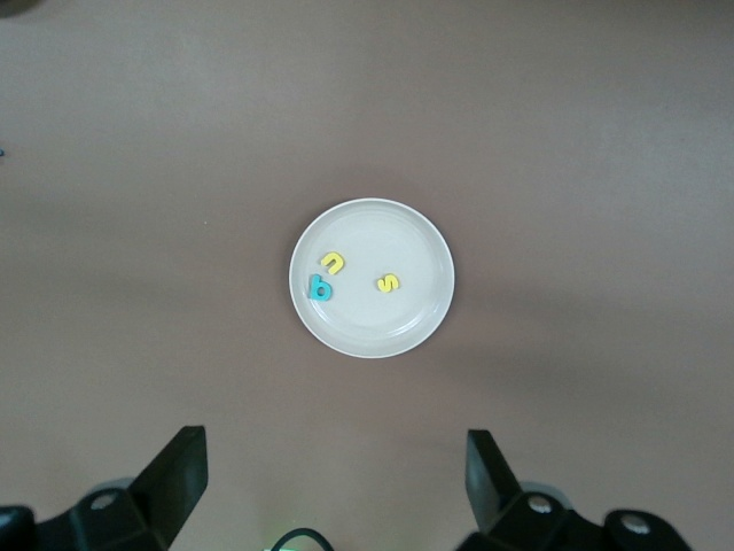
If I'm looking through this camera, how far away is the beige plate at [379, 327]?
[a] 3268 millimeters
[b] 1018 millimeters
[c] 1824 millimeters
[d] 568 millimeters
d

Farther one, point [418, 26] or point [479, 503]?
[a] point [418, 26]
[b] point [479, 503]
a

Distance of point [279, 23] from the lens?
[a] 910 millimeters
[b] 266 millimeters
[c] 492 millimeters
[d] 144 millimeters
c

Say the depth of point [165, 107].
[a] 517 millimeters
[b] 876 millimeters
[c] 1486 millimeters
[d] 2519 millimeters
a

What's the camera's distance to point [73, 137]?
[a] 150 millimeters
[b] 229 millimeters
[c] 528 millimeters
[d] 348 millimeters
c

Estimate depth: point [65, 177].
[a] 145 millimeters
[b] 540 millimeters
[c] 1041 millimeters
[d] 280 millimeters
b

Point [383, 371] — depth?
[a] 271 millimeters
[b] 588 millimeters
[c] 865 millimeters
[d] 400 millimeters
b

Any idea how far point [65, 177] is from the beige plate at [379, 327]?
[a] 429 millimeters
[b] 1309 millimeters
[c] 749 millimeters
a

